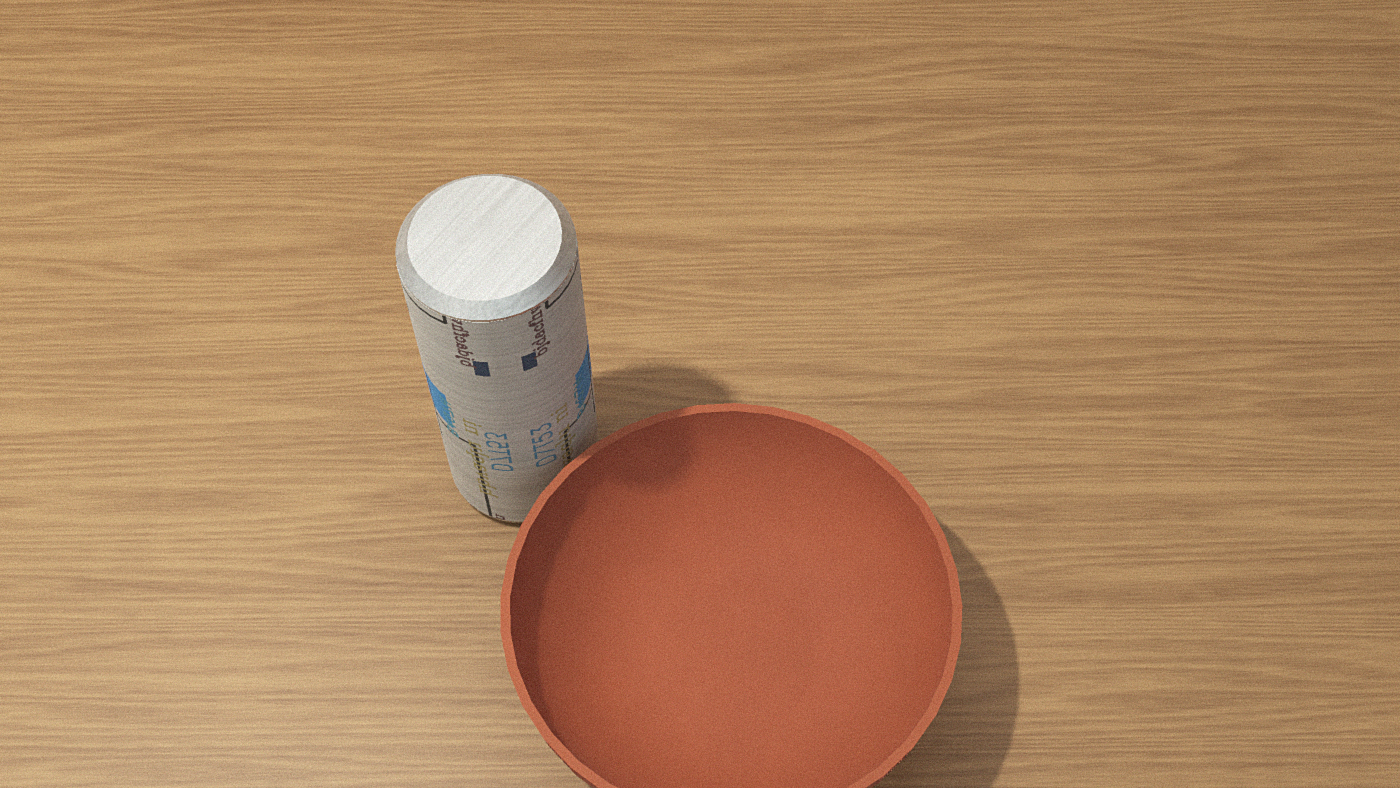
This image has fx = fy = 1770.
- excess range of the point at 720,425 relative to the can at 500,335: 8 centimetres.
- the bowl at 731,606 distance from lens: 59 centimetres.
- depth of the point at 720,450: 60 centimetres.
